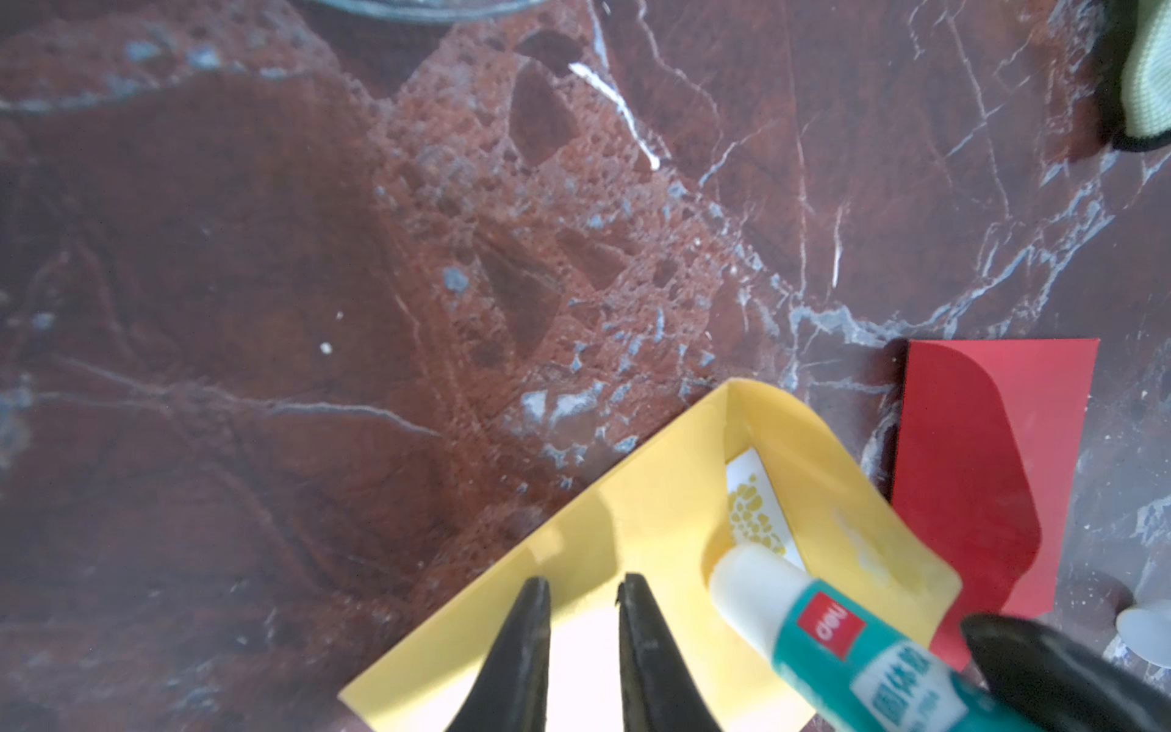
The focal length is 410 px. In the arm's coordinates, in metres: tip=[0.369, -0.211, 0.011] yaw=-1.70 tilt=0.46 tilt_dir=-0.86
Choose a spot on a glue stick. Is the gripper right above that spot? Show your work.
Glue stick: at (823, 627)
Where the gripper would land: (577, 584)
Error right in the picture: about 0.048 m
Error up in the picture: about -0.004 m
Picture right, in the arm's axes = (cos(yaw), sin(yaw)) = (cos(-1.70), sin(-1.70)) = (-0.129, -0.992)
Picture up, in the arm's axes = (-sin(yaw), cos(yaw)) = (0.992, -0.129)
Move = error right * picture right + error up * picture up = 0.048 * (-0.129, -0.992) + (-0.004) * (0.992, -0.129) = (-0.010, -0.047) m
New position = tip + move = (0.369, -0.211) + (-0.010, -0.047) = (0.359, -0.258) m
Distance to move = sqrt((-0.010)^2 + (-0.047)^2) = 0.048 m
Lined up (within 0.02 m)? 0.048 >= 0.02, so no
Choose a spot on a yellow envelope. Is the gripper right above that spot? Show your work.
Yellow envelope: at (634, 521)
Where the gripper would land: (577, 584)
Error right in the picture: about 0.015 m
Error up in the picture: about 0.012 m
Picture right, in the arm's axes = (cos(yaw), sin(yaw)) = (cos(-1.70), sin(-1.70)) = (-0.129, -0.992)
Picture up, in the arm's axes = (-sin(yaw), cos(yaw)) = (0.992, -0.129)
Move = error right * picture right + error up * picture up = 0.015 * (-0.129, -0.992) + 0.012 * (0.992, -0.129) = (0.010, -0.016) m
New position = tip + move = (0.369, -0.211) + (0.010, -0.016) = (0.379, -0.227) m
Distance to move = sqrt(0.010^2 + (-0.016)^2) = 0.019 m
Lined up (within 0.02 m)? 0.019 < 0.02, so yes
